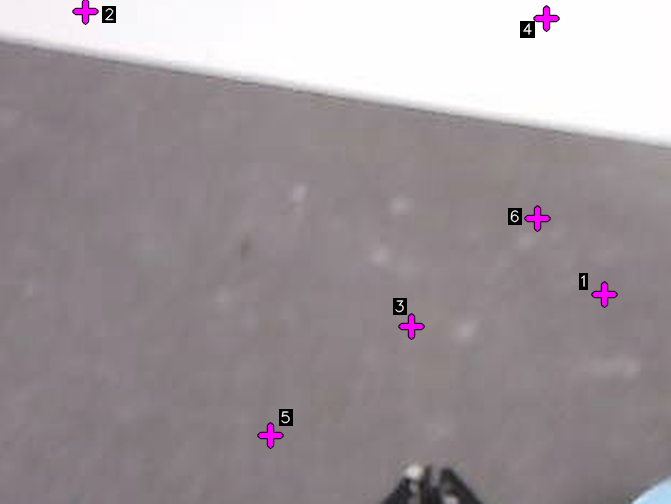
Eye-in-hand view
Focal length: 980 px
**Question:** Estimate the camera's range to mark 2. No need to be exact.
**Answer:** 76 centimetres, roughly.

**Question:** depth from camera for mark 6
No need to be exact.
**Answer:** 65 centimetres.

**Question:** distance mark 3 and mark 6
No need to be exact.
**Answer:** About 18 centimetres, straight-line.

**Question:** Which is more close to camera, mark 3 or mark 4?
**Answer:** Mark 3, it seems.

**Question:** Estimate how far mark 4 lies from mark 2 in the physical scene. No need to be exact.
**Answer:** approx 35 centimetres

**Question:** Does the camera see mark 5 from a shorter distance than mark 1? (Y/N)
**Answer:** Y

